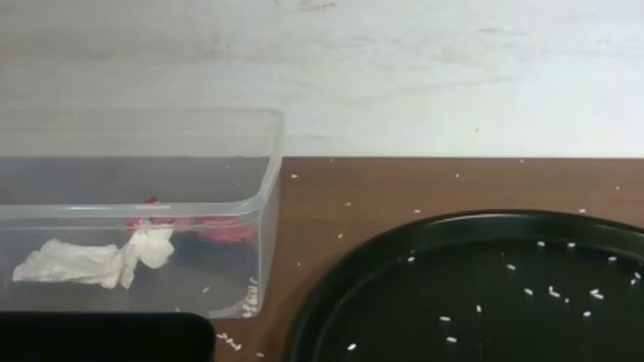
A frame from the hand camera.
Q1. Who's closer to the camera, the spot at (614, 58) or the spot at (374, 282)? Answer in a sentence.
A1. The spot at (374, 282) is closest.

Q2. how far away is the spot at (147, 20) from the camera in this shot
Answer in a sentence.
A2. I'd say 58.2 cm.

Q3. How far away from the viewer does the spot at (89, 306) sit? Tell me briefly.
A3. Roughly 36.1 cm.

